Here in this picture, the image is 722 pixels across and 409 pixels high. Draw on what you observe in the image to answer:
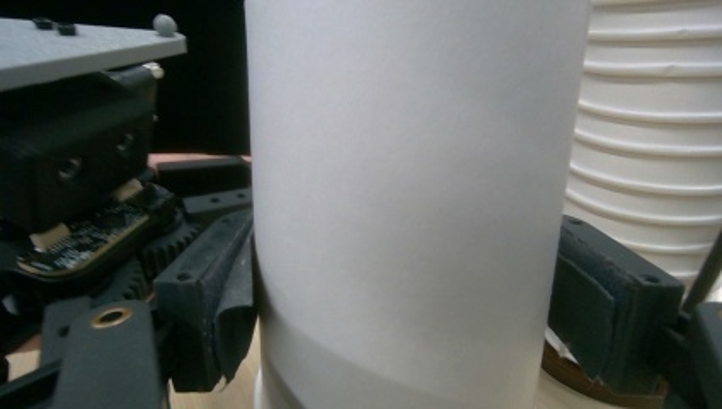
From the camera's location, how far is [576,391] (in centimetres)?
21.1

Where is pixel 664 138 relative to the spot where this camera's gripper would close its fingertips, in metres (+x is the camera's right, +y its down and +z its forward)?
(0.111, -0.032, 0.033)

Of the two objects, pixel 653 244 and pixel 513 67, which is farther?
pixel 653 244

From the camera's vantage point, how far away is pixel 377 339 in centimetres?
6.3

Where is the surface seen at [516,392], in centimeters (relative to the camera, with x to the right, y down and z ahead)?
(3.1, 3.8, 7.4)

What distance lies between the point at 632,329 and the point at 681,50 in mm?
122

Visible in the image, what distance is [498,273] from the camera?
2.45 inches

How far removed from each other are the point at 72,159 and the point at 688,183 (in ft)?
0.685

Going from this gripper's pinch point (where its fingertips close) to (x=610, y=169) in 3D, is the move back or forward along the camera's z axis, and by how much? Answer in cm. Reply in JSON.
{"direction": "forward", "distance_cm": 5.2}

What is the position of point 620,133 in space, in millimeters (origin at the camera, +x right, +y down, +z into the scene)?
(111, -30, 156)

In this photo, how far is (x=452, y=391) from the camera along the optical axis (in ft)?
0.216

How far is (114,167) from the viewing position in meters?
0.099

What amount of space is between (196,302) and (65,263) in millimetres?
56

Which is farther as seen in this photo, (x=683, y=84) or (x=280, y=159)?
(x=683, y=84)

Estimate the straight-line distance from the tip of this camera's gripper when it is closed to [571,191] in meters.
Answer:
0.123

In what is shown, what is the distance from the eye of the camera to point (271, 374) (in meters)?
0.078

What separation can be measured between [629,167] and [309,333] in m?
0.159

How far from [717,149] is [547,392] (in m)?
0.152

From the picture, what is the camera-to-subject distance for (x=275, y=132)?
0.064m

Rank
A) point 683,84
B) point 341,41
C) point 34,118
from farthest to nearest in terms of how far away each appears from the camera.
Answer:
point 683,84, point 34,118, point 341,41

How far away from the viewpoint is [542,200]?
0.063 meters

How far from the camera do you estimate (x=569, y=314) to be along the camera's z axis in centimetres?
8.0

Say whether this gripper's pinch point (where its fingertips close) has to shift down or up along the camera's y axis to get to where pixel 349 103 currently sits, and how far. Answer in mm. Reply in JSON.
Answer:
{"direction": "up", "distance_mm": 22}

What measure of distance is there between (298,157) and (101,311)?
0.137 feet

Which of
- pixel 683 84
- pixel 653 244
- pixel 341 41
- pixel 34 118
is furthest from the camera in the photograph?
pixel 653 244

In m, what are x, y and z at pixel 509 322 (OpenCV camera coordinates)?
(0.027, 0.021, 0.067)
